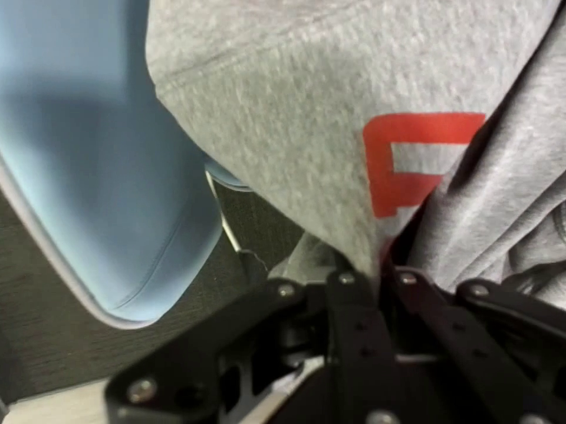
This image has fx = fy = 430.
**What's the distance to the blue chair at <79, 135> from the camera position? Answer in a sentence.**
The distance from the camera to the blue chair at <79, 135> is 32.1 centimeters.

**What is the depth separation between the spot at pixel <444, 324> and the spot at pixel <111, 338>, the farther of the two? Answer in a sentence.**
Along the optical axis, the spot at pixel <111, 338> lies beyond the spot at pixel <444, 324> by 132.7 centimeters.

**The spot at pixel <421, 33>: less than 20 centimeters from camera?**
yes

**the spot at pixel <373, 217> further than 26 centimeters from cam**
no

**If I'm looking through this camera, how far away is the spot at pixel <32, 404>? Answer in a sentence.**
Measured from the camera, the spot at pixel <32, 404> is 146.9 centimeters away.

**How far does the camera sit from the spot at pixel <71, 303>? Answer in a sentence.**
The distance from the camera to the spot at pixel <71, 303> is 133.6 centimeters.

**What is the depth value of the spot at pixel <562, 59>? Answer in a sentence.**
The estimated depth of the spot at pixel <562, 59> from the camera is 17.7 centimeters.

